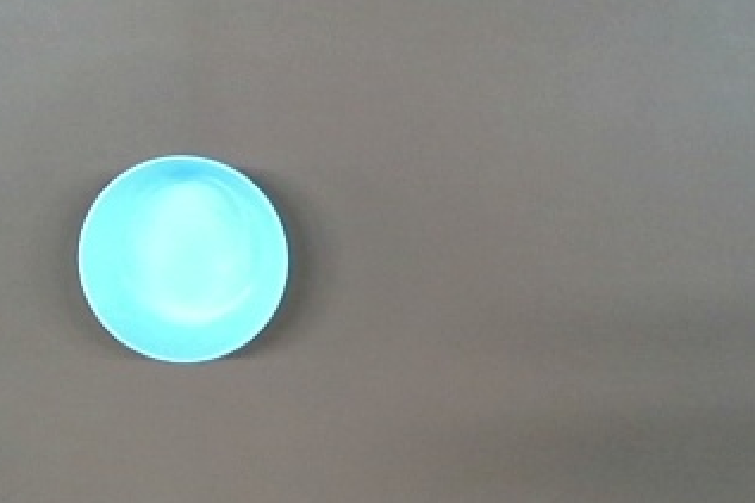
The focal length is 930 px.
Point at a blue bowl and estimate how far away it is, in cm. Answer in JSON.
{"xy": [182, 258], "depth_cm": 56.5}
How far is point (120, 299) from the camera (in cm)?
55.3
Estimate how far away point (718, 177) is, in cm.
55.7
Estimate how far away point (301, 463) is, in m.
0.589
